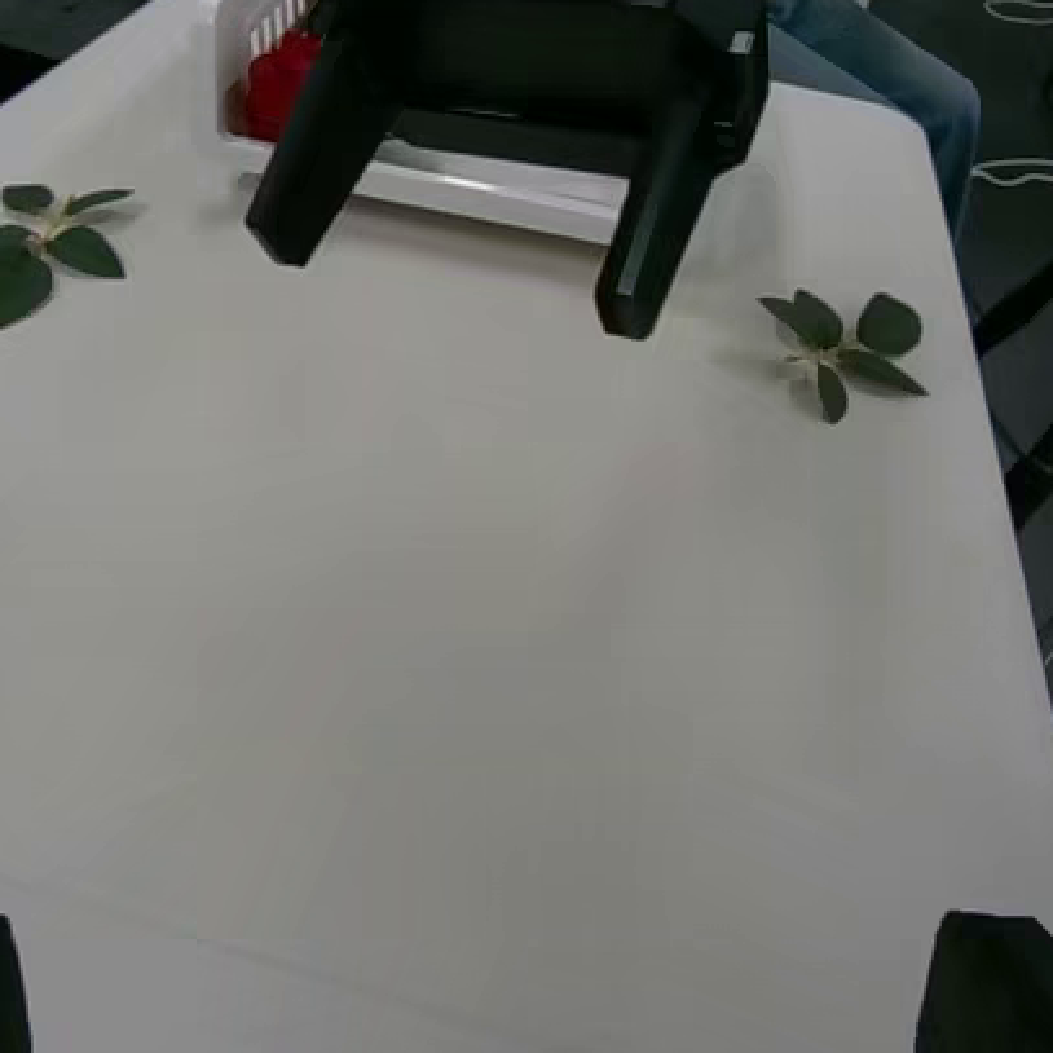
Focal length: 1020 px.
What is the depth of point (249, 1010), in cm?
33.9
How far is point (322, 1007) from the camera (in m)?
0.34
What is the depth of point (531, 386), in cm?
59.4
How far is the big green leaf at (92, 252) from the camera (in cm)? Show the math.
Physical span ≈ 4.8 cm
Opposite edges: (56, 238), (124, 265)
Apparent span = sqrt((124 - 56)^2 + (265 - 238)^2) = 73 px
Distance = focal length * physical span / apparent span = 1020 * 4.8 / 73 = 67.1 cm
